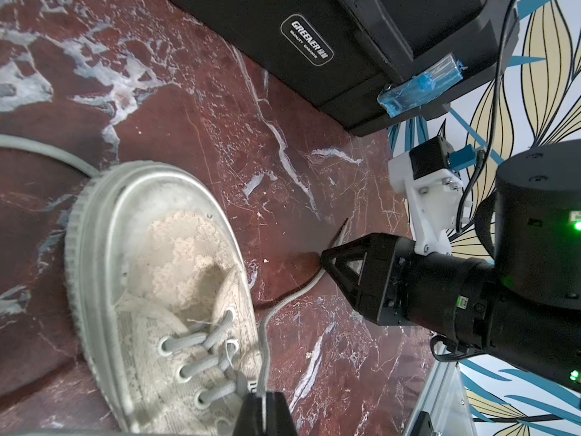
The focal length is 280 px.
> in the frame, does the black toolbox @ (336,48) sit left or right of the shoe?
Right
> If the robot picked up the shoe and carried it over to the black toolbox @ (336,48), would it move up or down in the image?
Up
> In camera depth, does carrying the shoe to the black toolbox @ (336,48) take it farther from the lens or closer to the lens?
Farther
